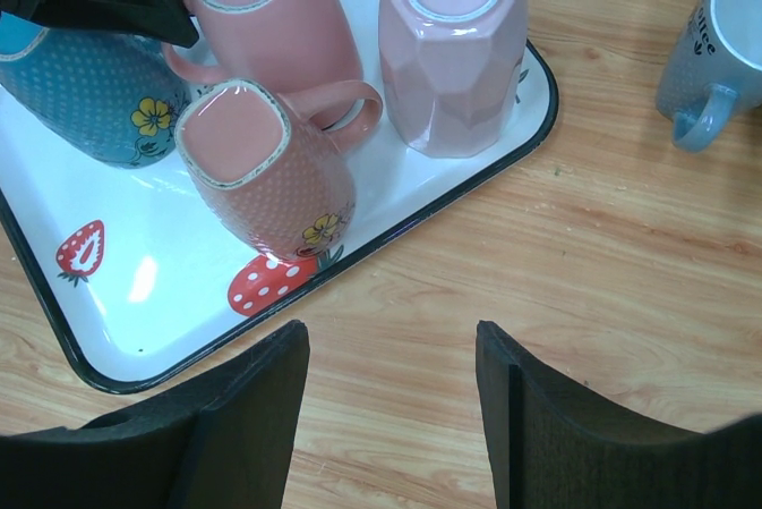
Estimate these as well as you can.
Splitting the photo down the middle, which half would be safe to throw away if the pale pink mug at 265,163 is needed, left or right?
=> right
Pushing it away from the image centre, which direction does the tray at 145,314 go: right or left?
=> left
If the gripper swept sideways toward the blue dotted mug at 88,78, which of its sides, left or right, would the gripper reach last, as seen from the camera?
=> left
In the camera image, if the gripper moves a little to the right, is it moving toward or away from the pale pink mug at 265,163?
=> away from
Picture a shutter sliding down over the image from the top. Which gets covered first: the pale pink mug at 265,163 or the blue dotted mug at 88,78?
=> the blue dotted mug
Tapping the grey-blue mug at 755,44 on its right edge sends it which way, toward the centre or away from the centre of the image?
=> toward the centre
